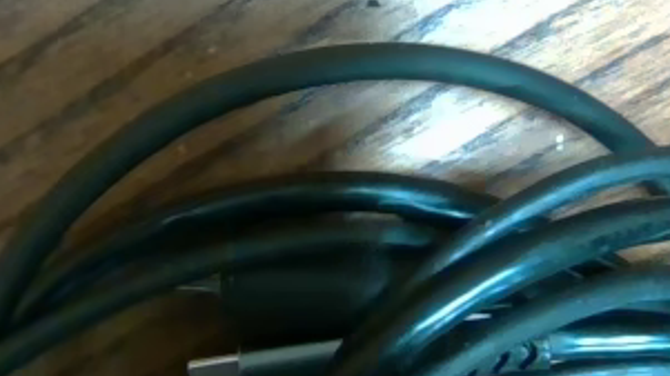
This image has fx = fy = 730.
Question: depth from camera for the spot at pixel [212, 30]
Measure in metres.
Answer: around 0.083 metres

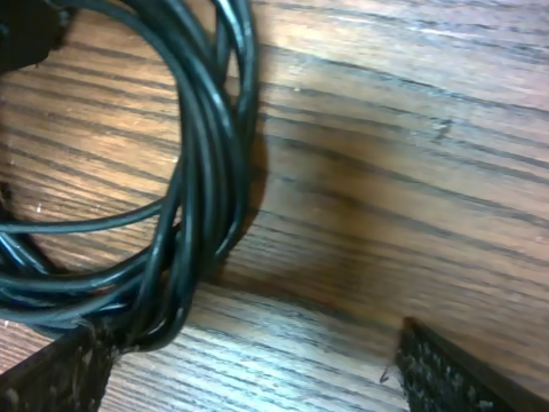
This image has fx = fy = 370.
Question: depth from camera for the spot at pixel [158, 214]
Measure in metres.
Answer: around 0.105 metres

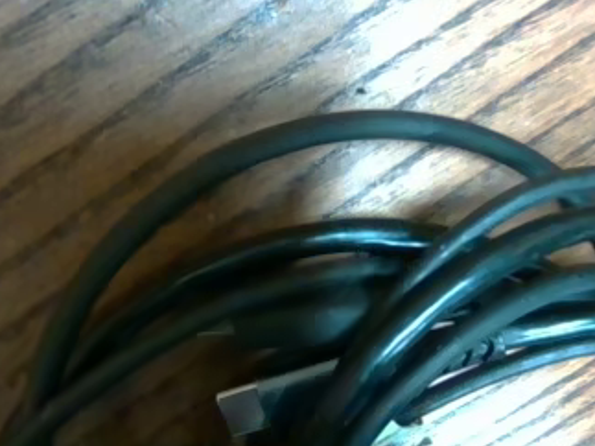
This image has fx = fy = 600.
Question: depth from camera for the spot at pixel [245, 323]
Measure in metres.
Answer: around 0.087 metres

